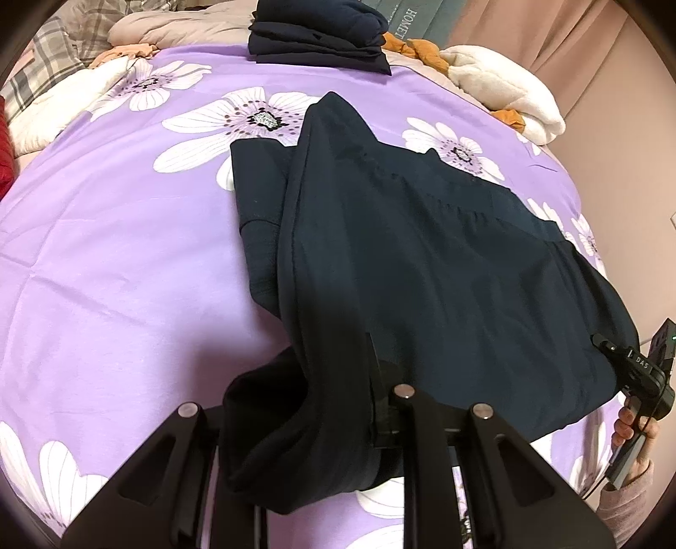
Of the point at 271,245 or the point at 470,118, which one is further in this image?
the point at 470,118

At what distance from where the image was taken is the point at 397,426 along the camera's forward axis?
6.9 cm

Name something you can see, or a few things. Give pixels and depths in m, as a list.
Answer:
- large dark navy garment [422,253]: 0.189 m
- white plush [507,93]: 0.505 m

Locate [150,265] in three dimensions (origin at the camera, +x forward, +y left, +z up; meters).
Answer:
(0.146, 0.130, 0.007)

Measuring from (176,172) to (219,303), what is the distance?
0.457 feet

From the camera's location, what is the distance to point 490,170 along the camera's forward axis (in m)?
0.413

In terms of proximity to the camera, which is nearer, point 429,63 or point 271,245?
point 271,245

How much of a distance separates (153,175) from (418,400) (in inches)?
10.20

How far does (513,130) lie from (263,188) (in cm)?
75.8

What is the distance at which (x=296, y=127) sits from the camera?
0.909 feet

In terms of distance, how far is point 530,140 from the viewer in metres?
0.569

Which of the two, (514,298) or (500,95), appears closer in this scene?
(514,298)

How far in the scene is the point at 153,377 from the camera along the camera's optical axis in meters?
0.112

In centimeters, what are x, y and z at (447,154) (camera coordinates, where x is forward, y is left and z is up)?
(36.8, -18.0, 20.0)

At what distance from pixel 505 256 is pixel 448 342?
0.458 ft

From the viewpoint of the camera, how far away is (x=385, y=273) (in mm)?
167

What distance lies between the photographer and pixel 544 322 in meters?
0.178

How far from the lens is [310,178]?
168 millimetres
